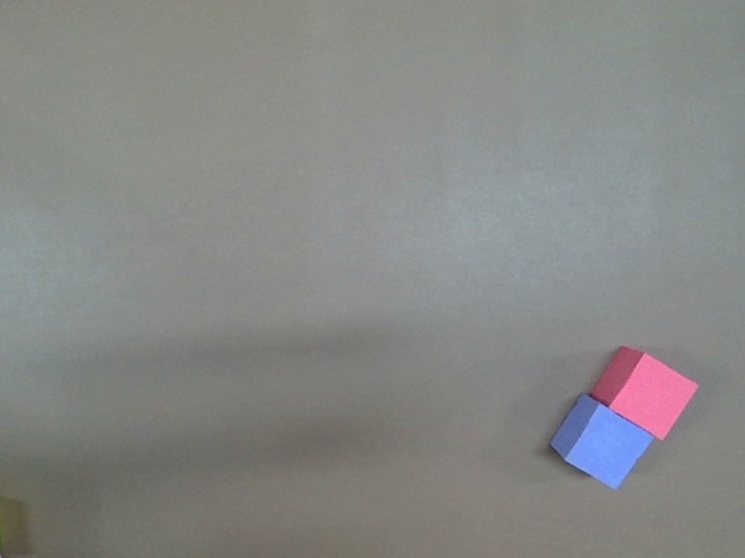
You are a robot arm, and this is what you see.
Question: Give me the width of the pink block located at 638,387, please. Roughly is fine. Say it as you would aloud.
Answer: seven centimetres

